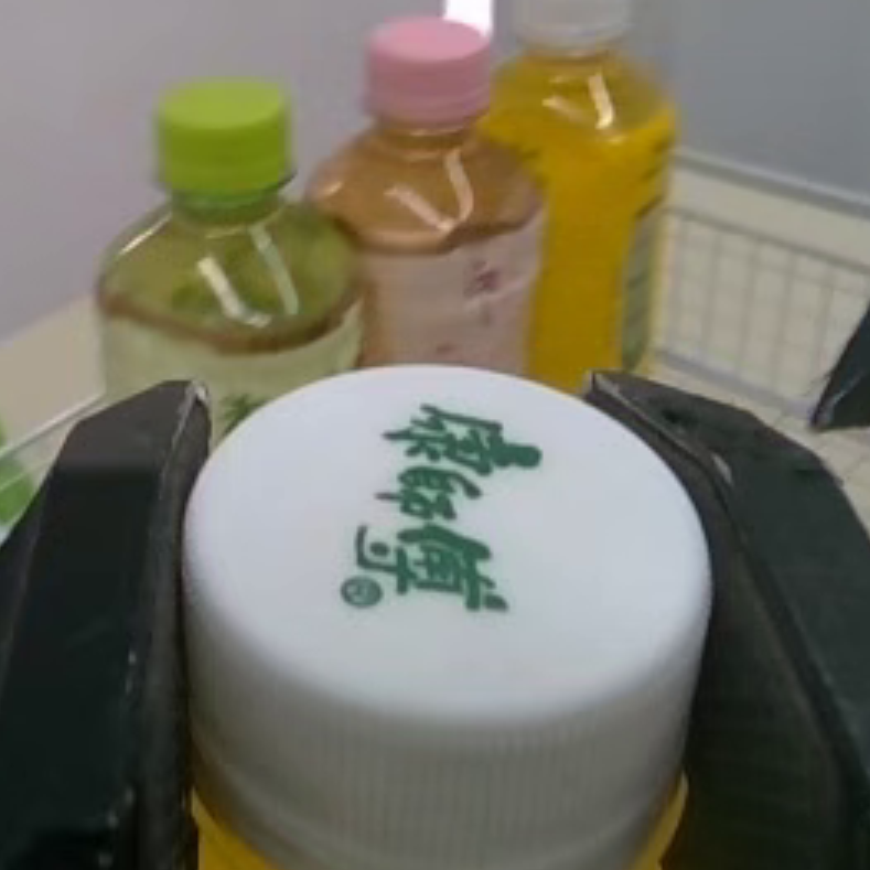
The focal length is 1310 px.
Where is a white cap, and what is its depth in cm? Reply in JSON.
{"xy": [451, 577], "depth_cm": 7.3}
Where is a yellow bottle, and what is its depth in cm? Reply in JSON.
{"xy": [590, 120], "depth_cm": 36.5}
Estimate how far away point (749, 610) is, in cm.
7.0
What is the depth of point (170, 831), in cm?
6.6
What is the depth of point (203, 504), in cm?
7.9
